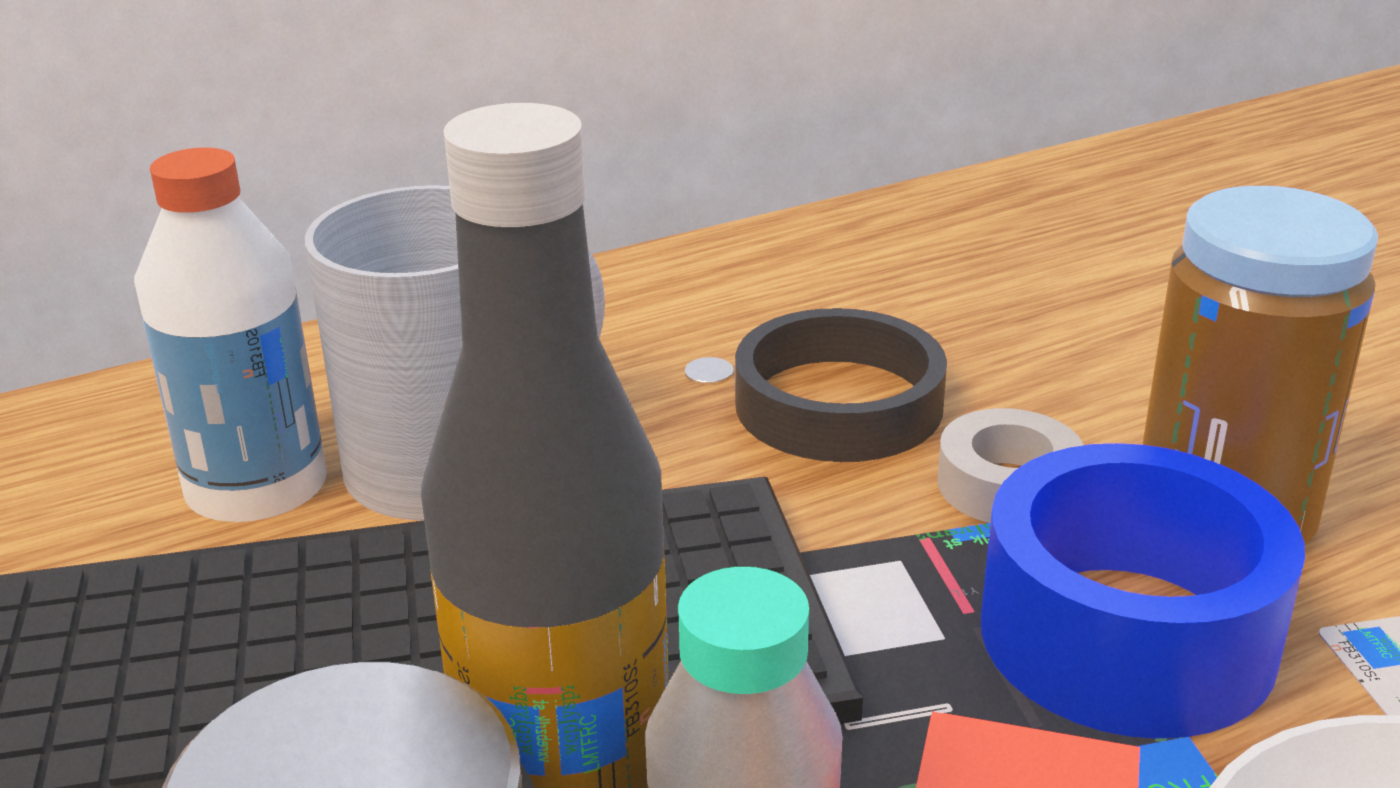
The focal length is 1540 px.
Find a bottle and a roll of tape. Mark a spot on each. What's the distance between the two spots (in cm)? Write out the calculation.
Bottle: pixel (543, 470), depth ≈ 35.5 cm
Roll of tape: pixel (1133, 637), depth ≈ 47.8 cm
Difference in the image plane ≈ 18.1 cm
Depth difference = 47.8 - 35.5 = 12.3 cm
Total distance = sqrt(difference in the image plane^2 + depth difference^2) = sqrt(18.1^2 + 12.3^2) = 21.9 cm
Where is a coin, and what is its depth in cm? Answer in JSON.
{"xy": [709, 371], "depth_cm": 70.1}
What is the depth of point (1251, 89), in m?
1.159
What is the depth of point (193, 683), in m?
0.501
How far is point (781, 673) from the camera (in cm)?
34.7
